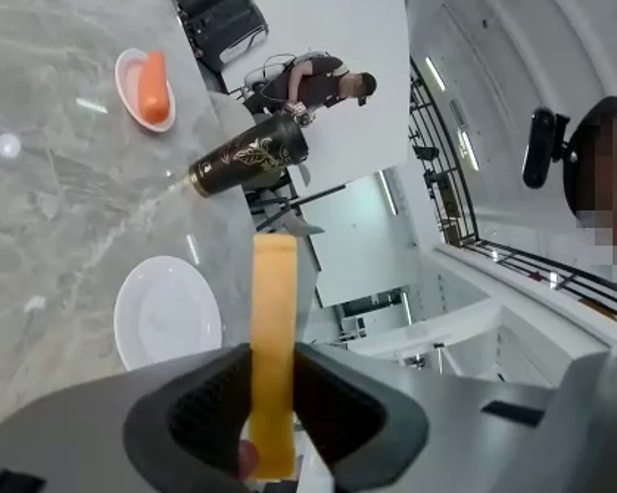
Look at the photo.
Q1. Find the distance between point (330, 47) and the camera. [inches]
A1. 95.6

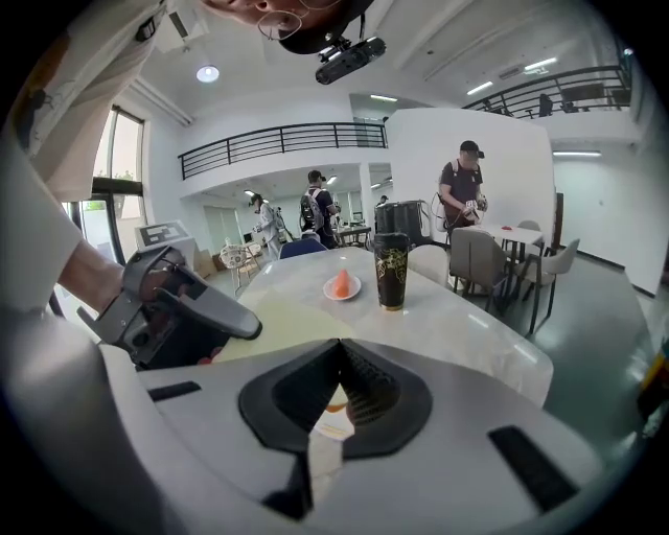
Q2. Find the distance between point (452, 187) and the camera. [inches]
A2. 56.0

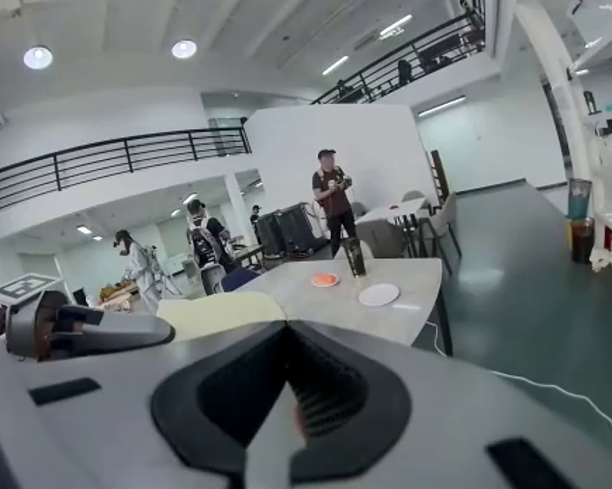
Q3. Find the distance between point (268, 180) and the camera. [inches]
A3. 197.1

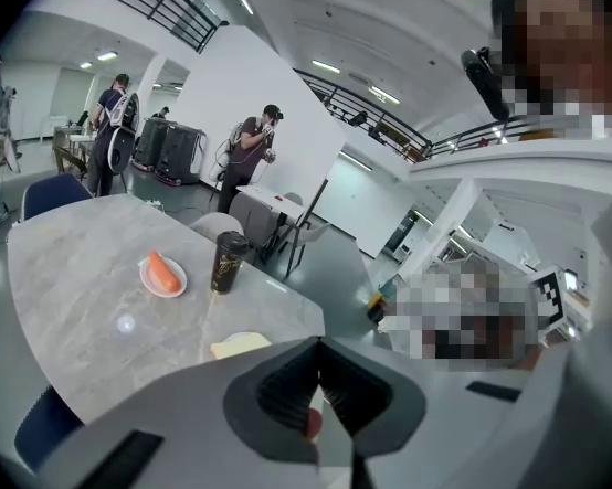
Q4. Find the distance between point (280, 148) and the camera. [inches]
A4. 104.1

